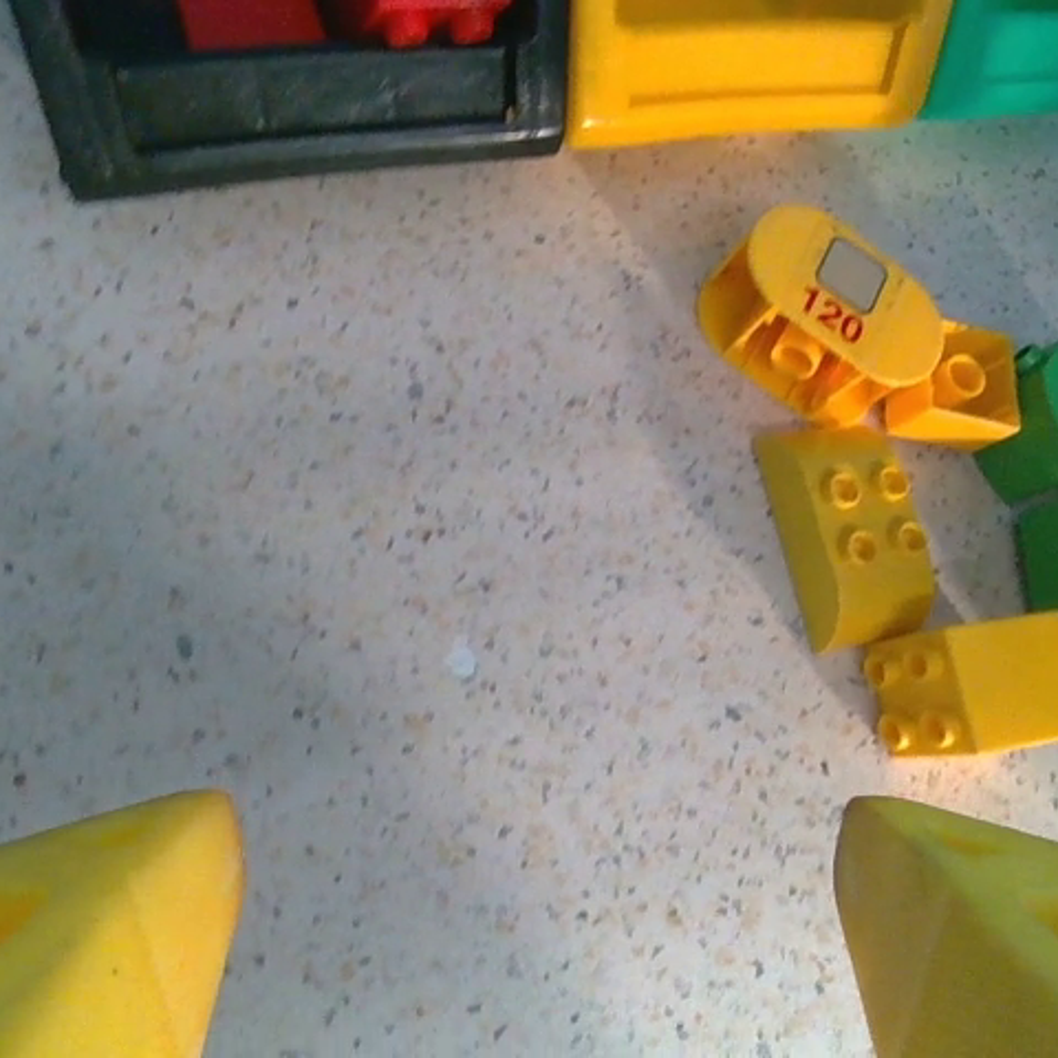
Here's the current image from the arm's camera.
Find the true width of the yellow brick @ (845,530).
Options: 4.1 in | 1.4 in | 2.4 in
1.4 in
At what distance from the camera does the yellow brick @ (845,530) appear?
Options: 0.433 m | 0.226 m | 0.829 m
0.226 m
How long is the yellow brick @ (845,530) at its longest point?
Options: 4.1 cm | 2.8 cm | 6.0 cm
6.0 cm
